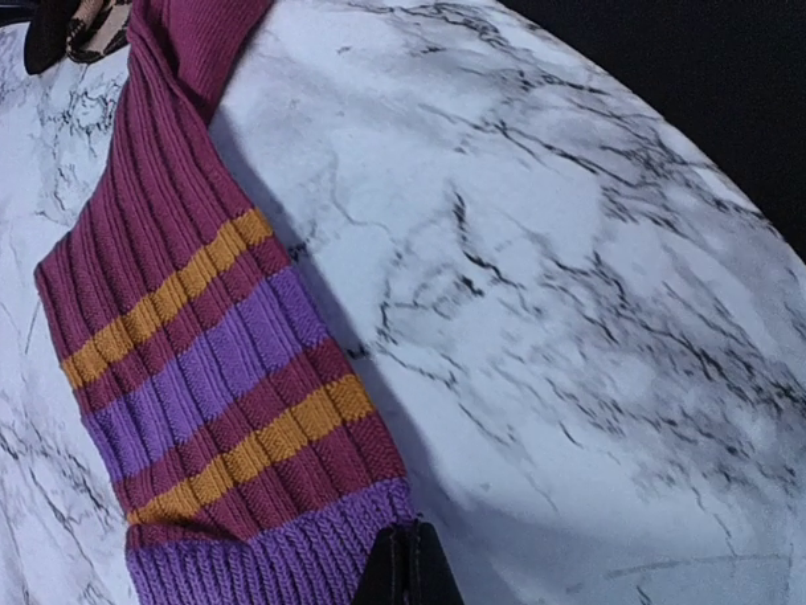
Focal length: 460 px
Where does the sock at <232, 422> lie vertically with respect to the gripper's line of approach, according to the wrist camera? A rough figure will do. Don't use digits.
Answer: Up: thirteen millimetres
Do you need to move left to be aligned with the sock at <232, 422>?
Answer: Yes
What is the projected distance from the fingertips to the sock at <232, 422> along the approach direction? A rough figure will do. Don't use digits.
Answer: Twenty-eight millimetres
